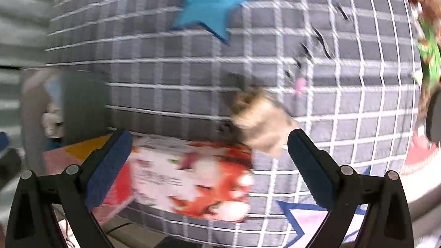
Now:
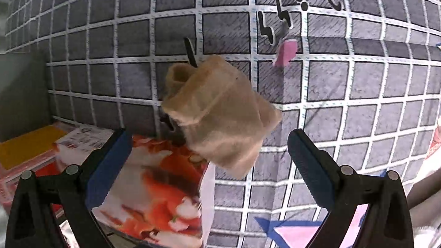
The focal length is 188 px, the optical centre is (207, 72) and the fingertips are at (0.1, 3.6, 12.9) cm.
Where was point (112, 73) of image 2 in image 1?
[179, 96]
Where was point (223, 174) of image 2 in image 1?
[256, 166]
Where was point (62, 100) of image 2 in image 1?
[122, 114]
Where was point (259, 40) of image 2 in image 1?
[283, 79]
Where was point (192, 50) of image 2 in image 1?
[242, 84]
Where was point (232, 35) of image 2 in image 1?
[267, 75]
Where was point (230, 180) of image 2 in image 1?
[261, 171]
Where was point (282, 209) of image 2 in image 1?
[295, 194]
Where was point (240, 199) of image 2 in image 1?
[266, 185]
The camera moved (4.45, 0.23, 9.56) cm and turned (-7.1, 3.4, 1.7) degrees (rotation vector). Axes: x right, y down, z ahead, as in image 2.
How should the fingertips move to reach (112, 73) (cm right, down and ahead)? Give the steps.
Match in image 1: (179, 96)
Lens distortion: too large to triangulate
Estimated depth ≈ 18.7 cm
Right of the camera ≈ -10.5 cm
Down from the camera ≈ 0.2 cm
Offset = (right, down, depth) − fingertips = (-10.5, 0.2, 18.7) − (0.1, 3.6, 12.9) = (-10.6, -3.4, 5.8) cm
If I closed now, would that point be between the fingertips? no
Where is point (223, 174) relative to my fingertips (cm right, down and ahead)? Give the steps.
Match in image 1: (256, 166)
Lens distortion: too large to triangulate
Estimated depth ≈ 16.4 cm
Right of the camera ≈ 1.5 cm
Down from the camera ≈ 10.0 cm
Offset = (right, down, depth) − fingertips = (1.5, 10.0, 16.4) − (0.1, 3.6, 12.9) = (1.4, 6.4, 3.5) cm
If I closed now, would that point be between the fingertips? no
